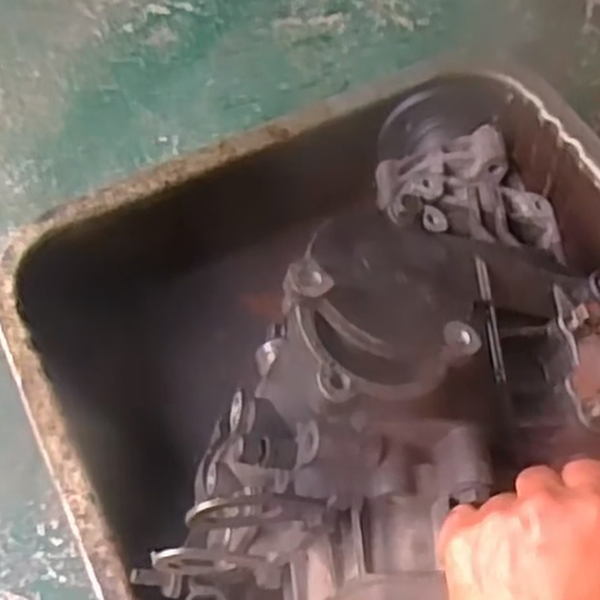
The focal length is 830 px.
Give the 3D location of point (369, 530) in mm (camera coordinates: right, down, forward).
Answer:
(31, 104, 364)

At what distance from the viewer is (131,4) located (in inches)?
34.71

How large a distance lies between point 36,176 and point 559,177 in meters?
0.447

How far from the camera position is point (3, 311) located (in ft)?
1.828

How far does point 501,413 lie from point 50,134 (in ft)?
1.775

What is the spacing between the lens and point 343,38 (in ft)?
2.749

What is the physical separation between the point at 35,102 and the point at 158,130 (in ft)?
0.421

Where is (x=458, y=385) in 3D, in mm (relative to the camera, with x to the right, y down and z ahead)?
(79, 43, 409)

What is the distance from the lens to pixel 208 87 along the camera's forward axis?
80.6 cm

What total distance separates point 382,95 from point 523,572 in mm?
435

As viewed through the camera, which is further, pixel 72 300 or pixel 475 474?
pixel 72 300

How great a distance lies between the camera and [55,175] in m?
0.759

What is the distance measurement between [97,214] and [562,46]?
0.482m

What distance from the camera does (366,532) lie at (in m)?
0.364

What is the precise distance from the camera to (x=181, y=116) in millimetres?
785

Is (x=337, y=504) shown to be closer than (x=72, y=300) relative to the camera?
Yes

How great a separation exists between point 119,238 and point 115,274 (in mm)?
25

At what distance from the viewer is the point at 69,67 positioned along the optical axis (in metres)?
0.834

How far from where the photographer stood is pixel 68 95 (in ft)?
2.657

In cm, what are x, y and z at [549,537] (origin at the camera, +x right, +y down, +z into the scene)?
(9.3, 8.8, 29.6)
